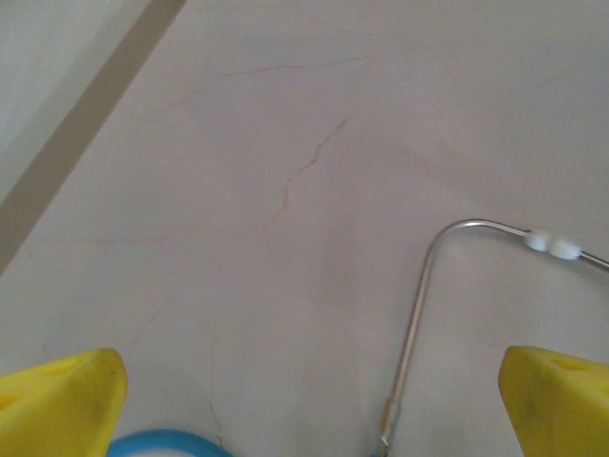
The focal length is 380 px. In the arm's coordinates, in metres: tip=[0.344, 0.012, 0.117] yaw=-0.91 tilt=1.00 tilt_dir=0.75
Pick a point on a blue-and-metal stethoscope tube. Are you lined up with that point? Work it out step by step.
Blue-and-metal stethoscope tube: pixel (540, 240)
Spot straight below the gripper: (341, 407)
Offset right in the image ~ 0.110 m
Offset up in the image ~ 0.077 m
Image right, in the arm's axes = (cos(yaw), sin(yaw)) = (cos(-0.91), sin(-0.91)) = (0.614, -0.790)
Image up, in the arm's axes = (-sin(yaw), cos(yaw)) = (0.790, 0.614)
Move = offset right * image right + offset up * image up = 0.110 * (0.614, -0.790) + 0.077 * (0.790, 0.614) = (0.128, -0.040) m
Goal = tip + move = (0.344, 0.012) + (0.128, -0.040) = (0.472, -0.028) m
Distance to move = sqrt(0.128**2 + (-0.040)**2) = 0.134 m
Lined up (within 0.02 m)? 0.134 >= 0.02, so no
